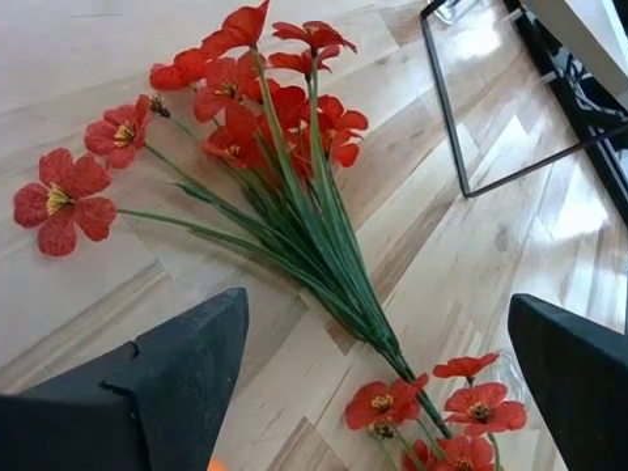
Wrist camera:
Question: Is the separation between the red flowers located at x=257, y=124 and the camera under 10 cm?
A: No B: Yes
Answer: A

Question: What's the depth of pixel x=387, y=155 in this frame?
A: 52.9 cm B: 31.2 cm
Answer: B

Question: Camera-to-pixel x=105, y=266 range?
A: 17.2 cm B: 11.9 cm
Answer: A

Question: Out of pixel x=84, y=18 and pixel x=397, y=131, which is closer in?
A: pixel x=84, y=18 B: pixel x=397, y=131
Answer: A

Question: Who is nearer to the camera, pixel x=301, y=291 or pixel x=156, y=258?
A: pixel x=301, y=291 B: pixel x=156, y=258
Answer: B

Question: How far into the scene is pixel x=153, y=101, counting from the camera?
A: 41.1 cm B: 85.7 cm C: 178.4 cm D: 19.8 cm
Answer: D

